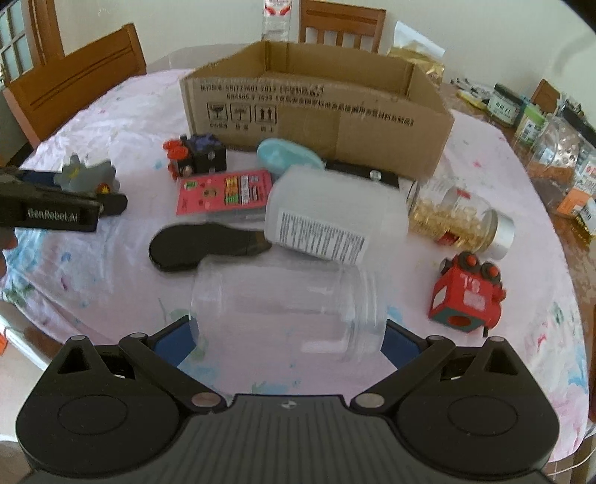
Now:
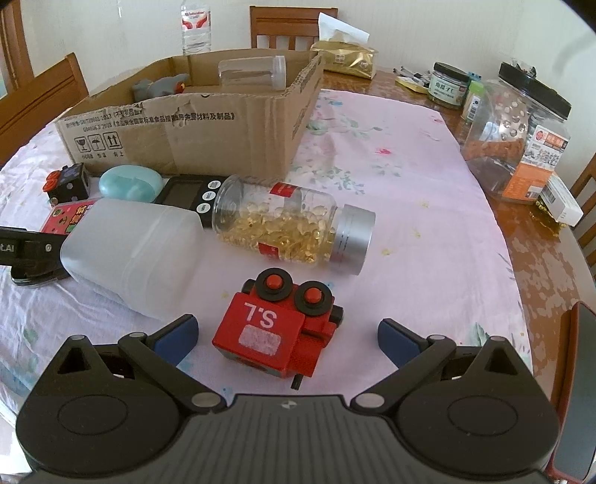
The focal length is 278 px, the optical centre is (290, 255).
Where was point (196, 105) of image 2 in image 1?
[382, 105]
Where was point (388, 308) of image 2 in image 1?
[511, 285]
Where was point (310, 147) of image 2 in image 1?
hidden
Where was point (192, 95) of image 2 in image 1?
[379, 95]
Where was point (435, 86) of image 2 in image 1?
[495, 105]
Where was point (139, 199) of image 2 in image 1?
hidden
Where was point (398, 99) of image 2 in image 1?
[467, 113]
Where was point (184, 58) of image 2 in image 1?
[282, 44]
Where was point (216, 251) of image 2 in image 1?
hidden
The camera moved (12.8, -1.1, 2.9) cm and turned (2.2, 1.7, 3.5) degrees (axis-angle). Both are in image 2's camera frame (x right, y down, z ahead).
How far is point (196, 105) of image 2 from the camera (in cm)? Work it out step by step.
In image 1: (382, 105)
Lens distortion: too large to triangulate
Depth ≈ 17.0 cm
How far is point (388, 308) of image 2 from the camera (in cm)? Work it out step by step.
In image 1: (511, 285)
Lens distortion: too large to triangulate
Depth ≈ 15.9 cm
